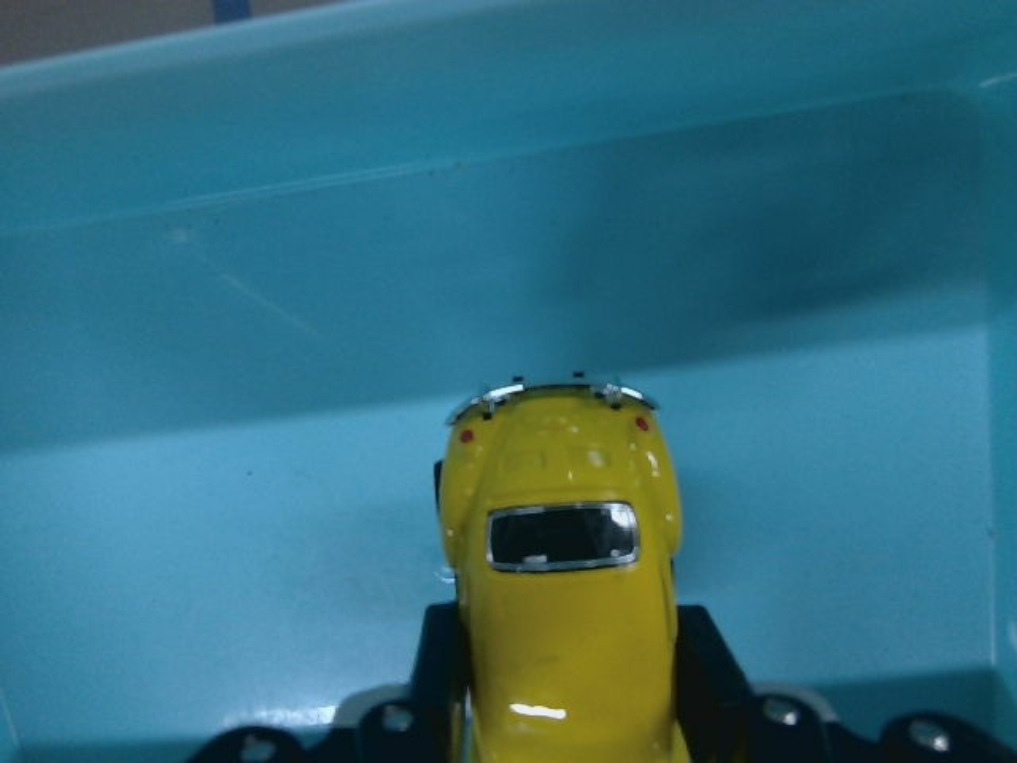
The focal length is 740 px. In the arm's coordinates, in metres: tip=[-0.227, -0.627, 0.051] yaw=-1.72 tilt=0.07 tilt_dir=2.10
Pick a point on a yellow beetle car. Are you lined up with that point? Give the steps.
Yellow beetle car: at (560, 507)
Spot straight below the gripper: (566, 647)
Offset right in the picture ≈ -0.001 m
Offset up in the picture ≈ 0.039 m
Picture right, in the arm's axes = (cos(yaw), sin(yaw)) = (cos(-1.72), sin(-1.72)) = (-0.149, -0.989)
Picture up, in the arm's axes = (-sin(yaw), cos(yaw)) = (0.989, -0.149)
Move = offset right × picture right + offset up × picture up = -0.001 × (-0.149, -0.989) + 0.039 × (0.989, -0.149) = (0.039, -0.005) m
Goal = tip + move = (-0.227, -0.627) + (0.039, -0.005) = (-0.188, -0.632) m
Distance to move = √(0.039² + (-0.005)²) = 0.039 m
Lined up (within 0.02 m)? 0.039 ≥ 0.02, so no
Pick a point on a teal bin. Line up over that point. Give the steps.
Teal bin: at (291, 229)
Spot straight below the gripper: (566, 647)
Offset right in the picture ≈ -0.071 m
Offset up in the picture ≈ 0.094 m
Picture right, in the arm's axes = (cos(yaw), sin(yaw)) = (cos(-1.72), sin(-1.72)) = (-0.149, -0.989)
Picture up, in the arm's axes = (-sin(yaw), cos(yaw)) = (0.989, -0.149)
Move = offset right × picture right + offset up × picture up = -0.071 × (-0.149, -0.989) + 0.094 × (0.989, -0.149) = (0.104, 0.056) m
Goal = tip + move = (-0.227, -0.627) + (0.104, 0.056) = (-0.123, -0.571) m
Distance to move = √(0.104² + 0.056²) = 0.118 m
Lined up before moving (within 0.02 m)? 0.118 ≥ 0.02, so no
